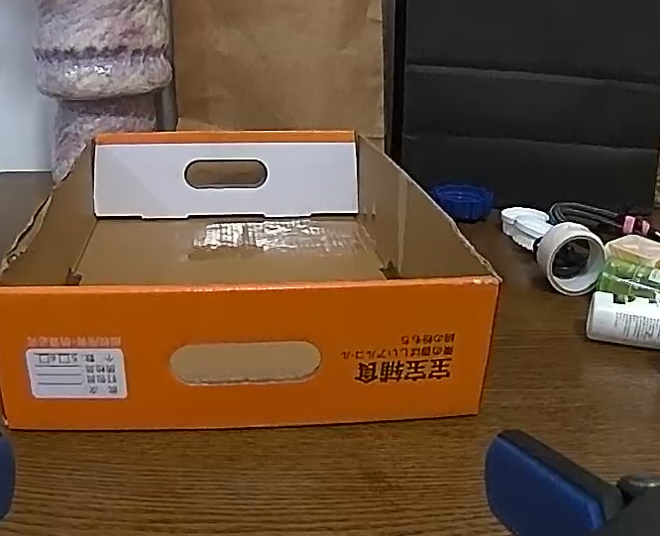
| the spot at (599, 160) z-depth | 0.68 m |
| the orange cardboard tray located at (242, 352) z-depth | 0.32 m |
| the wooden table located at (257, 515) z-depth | 0.28 m |
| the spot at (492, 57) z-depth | 0.65 m |
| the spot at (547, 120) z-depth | 0.67 m |
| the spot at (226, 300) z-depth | 0.31 m |
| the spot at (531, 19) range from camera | 0.64 m |
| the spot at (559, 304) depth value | 0.49 m |
